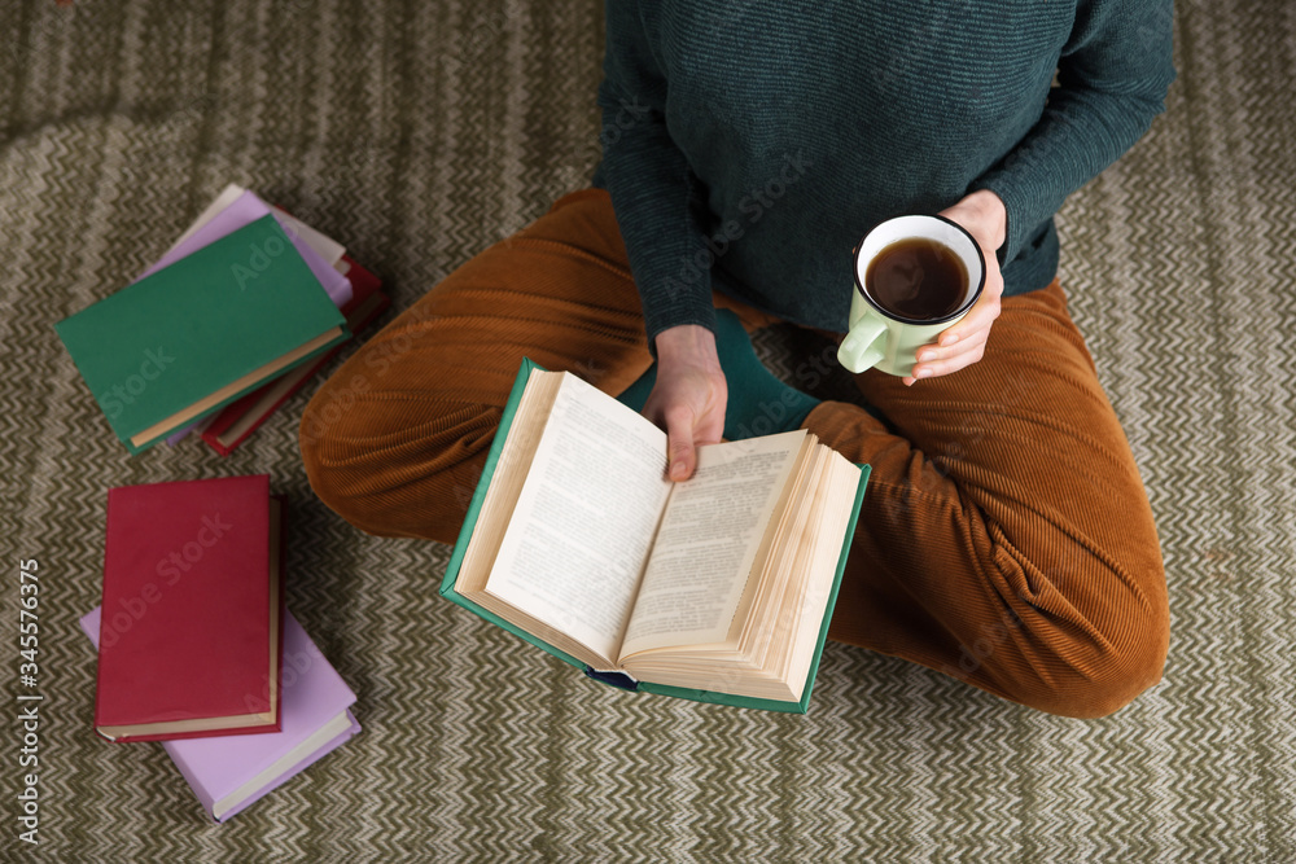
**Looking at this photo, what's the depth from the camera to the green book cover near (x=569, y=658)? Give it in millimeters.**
832 mm.

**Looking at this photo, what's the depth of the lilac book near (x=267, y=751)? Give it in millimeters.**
1071 mm.

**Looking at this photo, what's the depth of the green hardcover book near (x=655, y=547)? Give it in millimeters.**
831 mm.

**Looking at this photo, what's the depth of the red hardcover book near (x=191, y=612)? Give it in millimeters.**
1083 mm.

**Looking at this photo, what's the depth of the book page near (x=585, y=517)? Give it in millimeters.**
800 mm.

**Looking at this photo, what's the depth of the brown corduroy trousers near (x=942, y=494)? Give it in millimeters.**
964 mm.

